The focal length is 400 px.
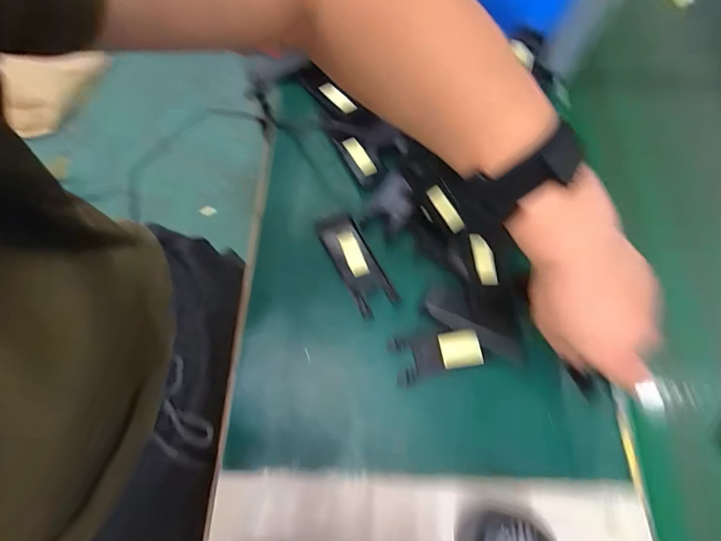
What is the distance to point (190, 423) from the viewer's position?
0.325 metres

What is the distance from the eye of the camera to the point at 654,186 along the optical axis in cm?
53.8

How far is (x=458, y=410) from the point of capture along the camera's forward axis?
0.341 m

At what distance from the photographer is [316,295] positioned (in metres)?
0.391

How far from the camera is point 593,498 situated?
1.039 ft

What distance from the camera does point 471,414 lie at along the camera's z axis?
33.8 cm

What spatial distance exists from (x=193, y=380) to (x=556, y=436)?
1.022 feet

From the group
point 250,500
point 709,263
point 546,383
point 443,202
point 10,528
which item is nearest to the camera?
point 10,528

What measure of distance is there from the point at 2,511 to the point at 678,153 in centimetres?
68.7

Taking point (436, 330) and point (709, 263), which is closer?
point (436, 330)

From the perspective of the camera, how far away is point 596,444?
337mm

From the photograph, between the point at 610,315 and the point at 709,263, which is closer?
the point at 610,315

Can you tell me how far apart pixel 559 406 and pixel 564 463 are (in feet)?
0.149

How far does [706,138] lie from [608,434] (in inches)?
14.86

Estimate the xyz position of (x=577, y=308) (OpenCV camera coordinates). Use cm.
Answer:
(12.7, 2.2, 23.2)

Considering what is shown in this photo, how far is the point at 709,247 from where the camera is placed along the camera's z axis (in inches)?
22.05

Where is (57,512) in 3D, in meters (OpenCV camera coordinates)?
(-0.161, 0.128, 0.211)

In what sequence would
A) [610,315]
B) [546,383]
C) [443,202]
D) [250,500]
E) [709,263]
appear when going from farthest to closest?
1. [709,263]
2. [443,202]
3. [546,383]
4. [250,500]
5. [610,315]

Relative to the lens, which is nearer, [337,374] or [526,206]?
[526,206]

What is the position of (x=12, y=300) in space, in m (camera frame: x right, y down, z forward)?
(-0.148, 0.013, 0.169)

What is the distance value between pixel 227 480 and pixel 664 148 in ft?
1.989

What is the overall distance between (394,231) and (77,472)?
11.56 inches

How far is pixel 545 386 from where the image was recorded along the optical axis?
0.343 m
